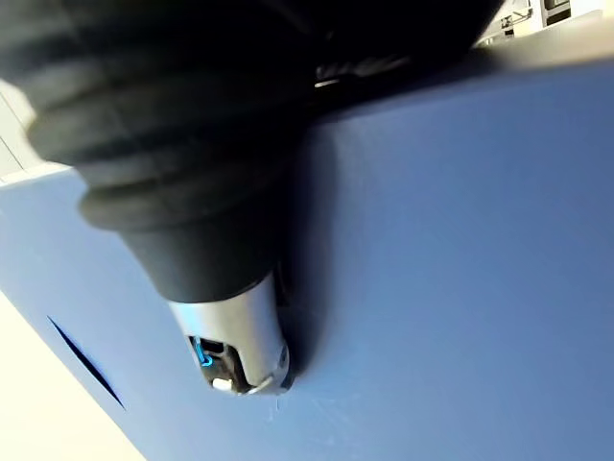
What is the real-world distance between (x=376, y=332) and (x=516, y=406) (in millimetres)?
43

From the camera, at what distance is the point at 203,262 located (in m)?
0.069

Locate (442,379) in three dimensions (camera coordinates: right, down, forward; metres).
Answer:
(0.042, 0.041, 0.085)

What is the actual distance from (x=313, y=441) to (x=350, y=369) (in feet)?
0.173

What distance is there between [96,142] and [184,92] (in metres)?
0.021

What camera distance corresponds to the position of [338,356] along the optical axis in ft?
0.311

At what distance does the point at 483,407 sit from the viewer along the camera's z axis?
0.083 meters

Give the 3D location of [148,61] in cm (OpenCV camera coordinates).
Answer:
(-2.6, -3.1, 5.0)

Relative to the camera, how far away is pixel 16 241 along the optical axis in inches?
6.24

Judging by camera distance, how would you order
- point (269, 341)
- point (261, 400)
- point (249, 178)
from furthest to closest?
point (261, 400) > point (269, 341) > point (249, 178)

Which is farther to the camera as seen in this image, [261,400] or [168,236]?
[261,400]

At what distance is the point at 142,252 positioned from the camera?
0.071 meters

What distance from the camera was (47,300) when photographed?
0.169m

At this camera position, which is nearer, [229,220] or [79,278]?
[229,220]

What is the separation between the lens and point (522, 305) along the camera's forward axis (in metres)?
0.068

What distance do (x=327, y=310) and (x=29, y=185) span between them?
0.133 meters

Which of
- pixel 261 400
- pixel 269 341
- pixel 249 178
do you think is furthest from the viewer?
pixel 261 400

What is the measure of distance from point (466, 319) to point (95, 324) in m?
0.175

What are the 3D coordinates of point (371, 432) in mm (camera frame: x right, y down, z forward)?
(27, 71, 107)

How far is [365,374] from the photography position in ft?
0.311

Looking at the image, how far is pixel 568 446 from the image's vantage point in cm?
8.3

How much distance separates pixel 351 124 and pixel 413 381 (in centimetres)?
7.8
